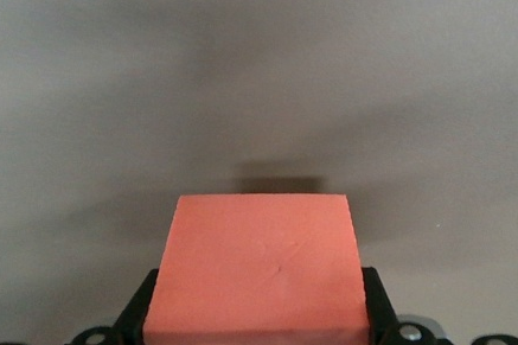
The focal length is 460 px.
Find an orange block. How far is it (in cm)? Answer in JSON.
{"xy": [256, 317], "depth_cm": 12.3}
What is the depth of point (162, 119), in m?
0.18
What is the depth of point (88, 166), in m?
0.19
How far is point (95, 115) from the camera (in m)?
0.18
